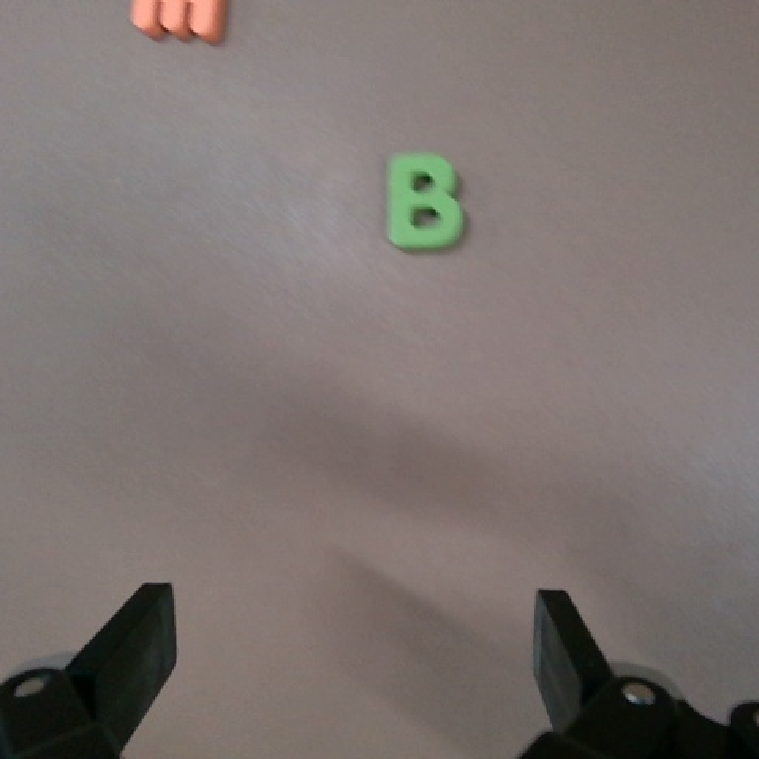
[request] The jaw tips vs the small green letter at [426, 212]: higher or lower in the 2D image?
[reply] In the 2D image, the jaw tips appear lower than the small green letter at [426, 212].
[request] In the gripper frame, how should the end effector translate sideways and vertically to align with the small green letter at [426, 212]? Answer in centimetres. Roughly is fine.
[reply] Go 2 centimetres to the right and 12 centimetres up.
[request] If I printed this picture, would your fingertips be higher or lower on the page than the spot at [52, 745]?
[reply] The fingertips are higher in the picture.
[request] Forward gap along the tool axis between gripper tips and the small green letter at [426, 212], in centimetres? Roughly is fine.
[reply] It's 6 centimetres.
